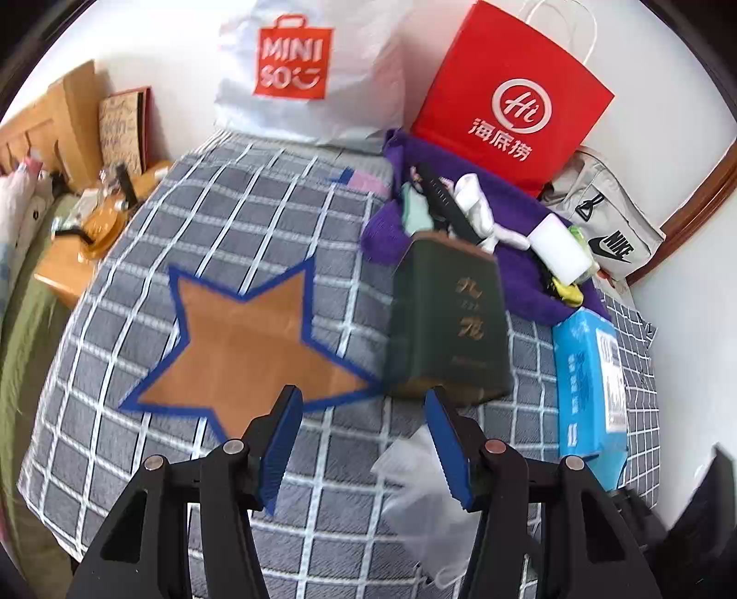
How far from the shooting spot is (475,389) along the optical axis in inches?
6.40

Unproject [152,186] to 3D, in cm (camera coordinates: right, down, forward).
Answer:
(-44.6, -28.1, 42.1)

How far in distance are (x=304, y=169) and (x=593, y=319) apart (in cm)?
37.1

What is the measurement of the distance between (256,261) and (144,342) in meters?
0.12

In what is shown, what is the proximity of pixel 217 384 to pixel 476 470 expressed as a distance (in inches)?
6.75

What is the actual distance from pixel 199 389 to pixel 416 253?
18.5cm

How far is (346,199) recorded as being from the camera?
28.3 centimetres

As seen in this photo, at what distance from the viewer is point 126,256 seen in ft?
0.60

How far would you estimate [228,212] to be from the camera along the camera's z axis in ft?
0.78

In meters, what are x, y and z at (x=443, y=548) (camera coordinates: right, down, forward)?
(0.062, 0.179, 0.162)

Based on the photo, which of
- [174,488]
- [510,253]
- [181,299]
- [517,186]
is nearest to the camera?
[174,488]

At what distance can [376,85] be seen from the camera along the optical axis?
22.5cm

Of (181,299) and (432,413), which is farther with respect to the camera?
(181,299)

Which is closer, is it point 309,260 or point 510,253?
point 309,260

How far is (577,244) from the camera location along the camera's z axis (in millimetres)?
259

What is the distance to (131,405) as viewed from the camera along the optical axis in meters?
0.14

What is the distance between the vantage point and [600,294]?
378 millimetres
